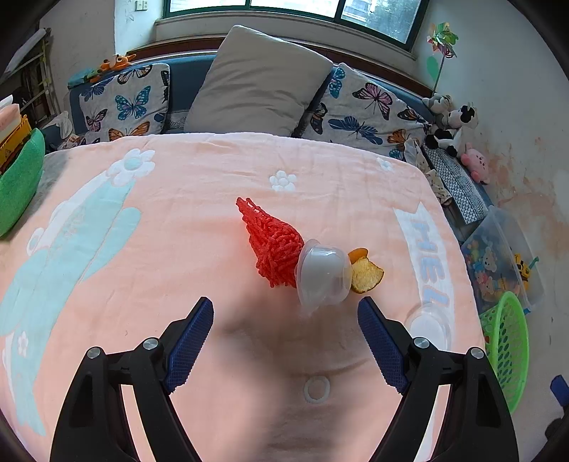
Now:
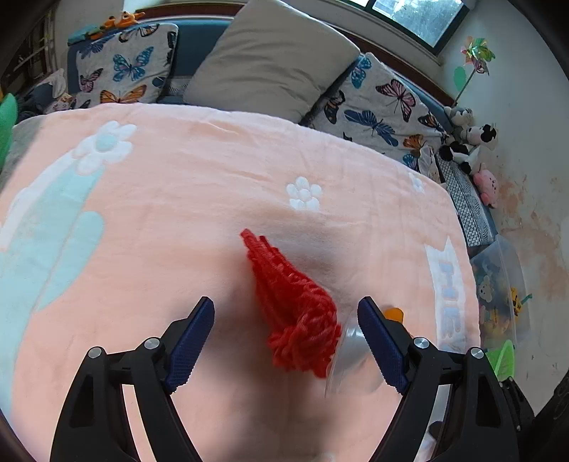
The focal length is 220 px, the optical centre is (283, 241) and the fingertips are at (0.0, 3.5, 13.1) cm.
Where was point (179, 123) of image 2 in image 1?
[186, 145]
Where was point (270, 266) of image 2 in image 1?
[253, 214]
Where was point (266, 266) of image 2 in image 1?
[250, 215]
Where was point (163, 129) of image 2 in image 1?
[175, 150]
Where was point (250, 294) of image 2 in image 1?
[245, 244]
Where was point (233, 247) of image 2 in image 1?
[231, 215]
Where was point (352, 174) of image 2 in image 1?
[321, 164]
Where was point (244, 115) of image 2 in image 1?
[235, 134]
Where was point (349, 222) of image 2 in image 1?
[319, 195]
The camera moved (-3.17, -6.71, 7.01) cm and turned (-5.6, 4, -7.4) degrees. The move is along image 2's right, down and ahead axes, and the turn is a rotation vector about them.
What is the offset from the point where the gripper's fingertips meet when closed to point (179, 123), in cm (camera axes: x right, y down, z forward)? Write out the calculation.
Match in image 1: (186, 145)
Lens distortion: large, but it has little effect on this depth
Corrected for the turn = (186, 145) rotated by (5.6, -4, 7.4) degrees = (177, 100)
Shift in y = 100 − 123 = -23 px
Pixels from centre = 100 − 241 = -141 px
Depth = (focal length × move down − pixels from centre × move ahead) ÷ shift = (220 × (-6.71) − (-141) × 7.01) ÷ (-23) = (-1476.2 − (-988.41)) ÷ (-23) = -487.79 ÷ (-23) = 21.2 cm
Right of the camera ≈ -12.5 cm
Down from the camera ≈ -14.2 cm
From the fingertips = (right, down, depth) − fingertips = (-12.5, -14.2, 21.2) − (0.0, 3.5, 13.1) = (-12.5, -17.7, 8.1) cm
If I closed now, would that point be between the fingertips? no
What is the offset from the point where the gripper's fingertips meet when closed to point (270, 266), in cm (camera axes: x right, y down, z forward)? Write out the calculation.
Match in image 1: (253, 214)
Lens distortion: small
Corrected for the turn = (253, 214) rotated by (5.6, -4, 7.4) degrees = (242, 187)
Shift in y = 187 − 266 = -79 px
Pixels from centre = 187 − 241 = -54 px
Depth = (focal length × move down − pixels from centre × move ahead) ÷ shift = (220 × (-6.71) − (-54) × 7.01) ÷ (-79) = (-1476.2 − (-378.54)) ÷ (-79) = -1097.66 ÷ (-79) = 13.9 cm
Right of the camera = (x − centre x) × depth ÷ focal length = (270 − 283) × 13.9 ÷ 220 = -0.8 cm
Down from the camera = (y − centre y) × depth ÷ focal length = (266 − 241) × 13.9 ÷ 220 = 1.6 cm
From the fingertips = (right, down, depth) − fingertips = (-0.8, 1.6, 13.9) − (0.0, 3.5, 13.1) = (-0.8, -1.9, 0.8) cm
If I closed now, would that point be between the fingertips? maybe
